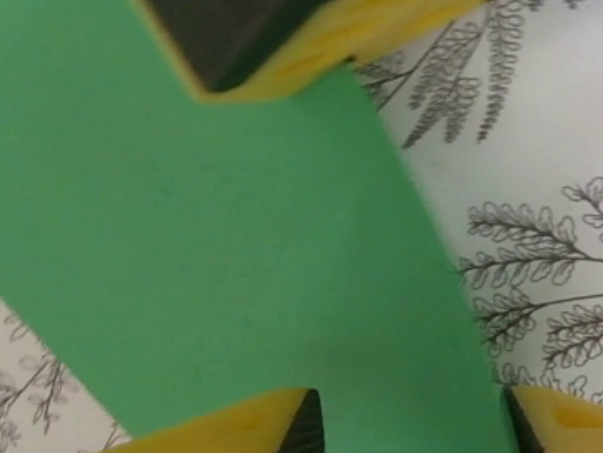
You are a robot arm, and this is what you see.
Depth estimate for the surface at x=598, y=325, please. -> 11.2 centimeters
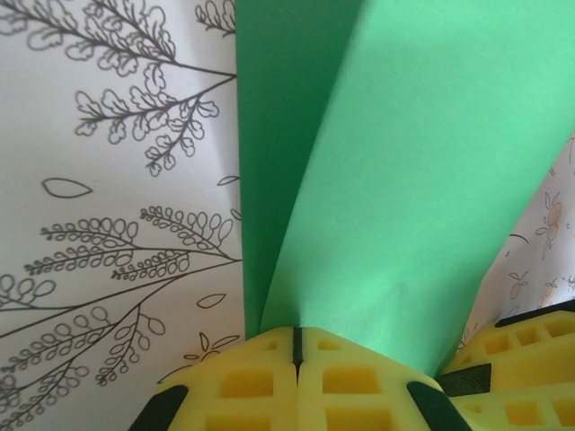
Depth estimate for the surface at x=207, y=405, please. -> 5.7 centimeters
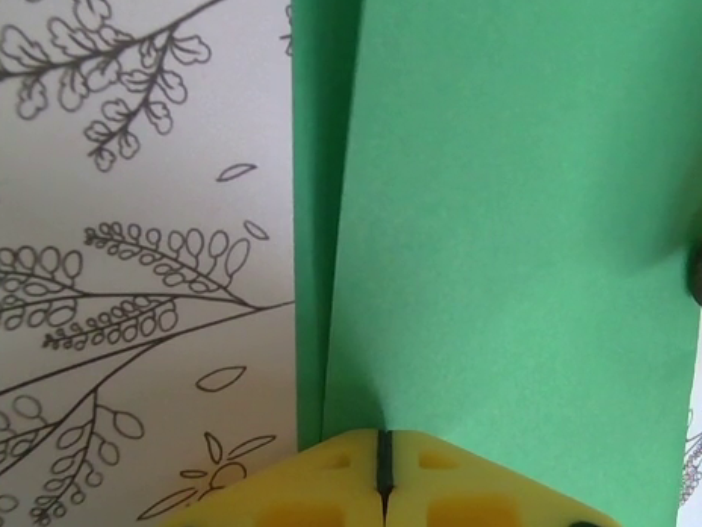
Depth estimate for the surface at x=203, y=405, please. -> 7.9 centimeters
